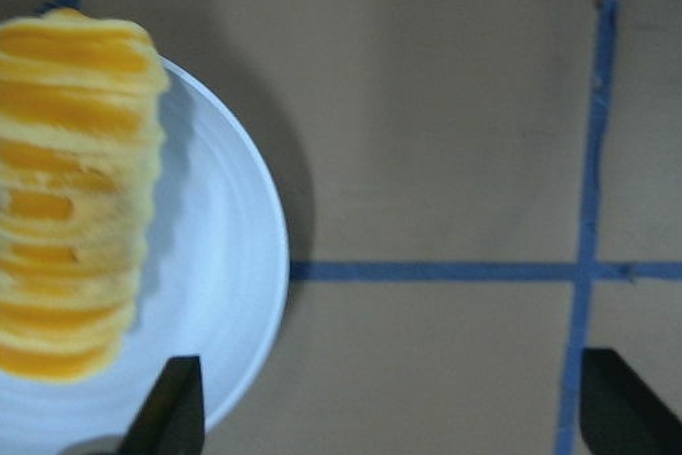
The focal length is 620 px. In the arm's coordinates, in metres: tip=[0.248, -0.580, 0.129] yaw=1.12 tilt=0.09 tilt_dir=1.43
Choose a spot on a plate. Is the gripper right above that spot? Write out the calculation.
Plate: at (214, 275)
Spot straight below the gripper: (345, 246)
Error right in the image ≈ -0.061 m
Error up in the image ≈ -0.010 m
Image right, in the arm's axes = (cos(yaw), sin(yaw)) = (cos(1.12), sin(1.12)) = (0.436, 0.900)
Image up, in the arm's axes = (-sin(yaw), cos(yaw)) = (-0.900, 0.436)
Move = error right × image right + error up × image up = -0.061 × (0.436, 0.900) + (-0.010) × (-0.900, 0.436) = (-0.018, -0.059) m
Target = tip + move = (0.248, -0.580) + (-0.018, -0.059) = (0.230, -0.639) m
Length of the move = √((-0.018)² + (-0.059)²) = 0.062 m
Lined up (within 0.02 m)? 0.062 ≥ 0.02, so no
